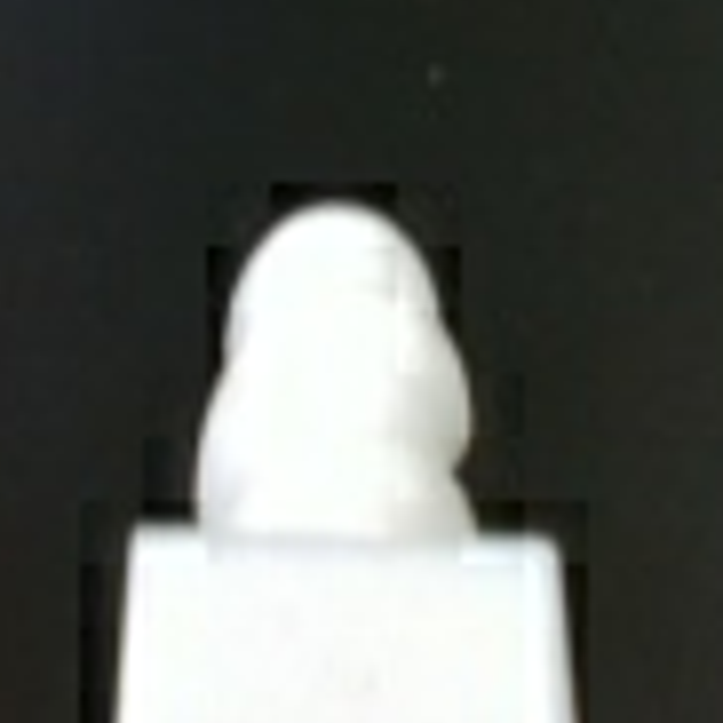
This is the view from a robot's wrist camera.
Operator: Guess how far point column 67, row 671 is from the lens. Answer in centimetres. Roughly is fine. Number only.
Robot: 12
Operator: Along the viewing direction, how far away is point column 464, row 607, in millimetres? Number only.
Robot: 86
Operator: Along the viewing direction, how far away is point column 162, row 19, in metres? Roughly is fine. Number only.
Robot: 0.16
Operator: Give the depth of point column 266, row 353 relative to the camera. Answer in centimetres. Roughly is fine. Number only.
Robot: 10
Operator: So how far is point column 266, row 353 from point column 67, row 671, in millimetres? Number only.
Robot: 31
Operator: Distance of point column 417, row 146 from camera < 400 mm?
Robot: Yes.
